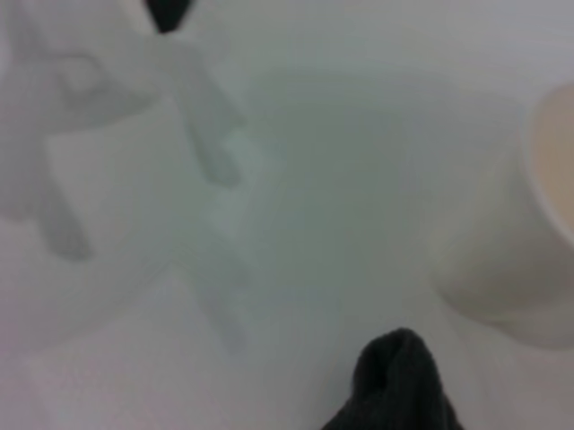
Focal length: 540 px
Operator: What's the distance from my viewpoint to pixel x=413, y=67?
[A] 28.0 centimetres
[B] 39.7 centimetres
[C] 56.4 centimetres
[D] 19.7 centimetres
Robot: A
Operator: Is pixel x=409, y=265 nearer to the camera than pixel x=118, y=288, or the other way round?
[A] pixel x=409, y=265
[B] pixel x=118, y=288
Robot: B
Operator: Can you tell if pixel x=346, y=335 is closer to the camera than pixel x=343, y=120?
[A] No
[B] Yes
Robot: B
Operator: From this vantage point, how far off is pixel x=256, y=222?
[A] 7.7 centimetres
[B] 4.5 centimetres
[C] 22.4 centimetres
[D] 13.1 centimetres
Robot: C
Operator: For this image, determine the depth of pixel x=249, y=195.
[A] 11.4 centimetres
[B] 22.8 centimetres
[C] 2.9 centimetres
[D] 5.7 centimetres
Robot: B
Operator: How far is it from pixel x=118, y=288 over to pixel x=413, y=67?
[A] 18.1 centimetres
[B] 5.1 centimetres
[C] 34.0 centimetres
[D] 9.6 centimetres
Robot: A
